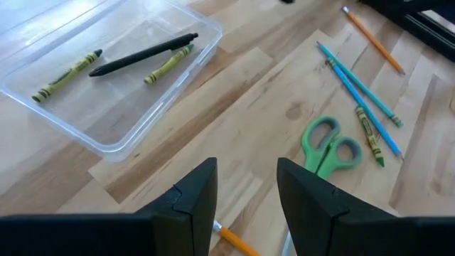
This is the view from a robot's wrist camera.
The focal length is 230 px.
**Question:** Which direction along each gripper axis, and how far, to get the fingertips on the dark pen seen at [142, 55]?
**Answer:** 0.116 meters left / 0.046 meters up / 0.197 meters forward

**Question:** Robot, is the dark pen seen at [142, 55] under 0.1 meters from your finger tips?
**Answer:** no

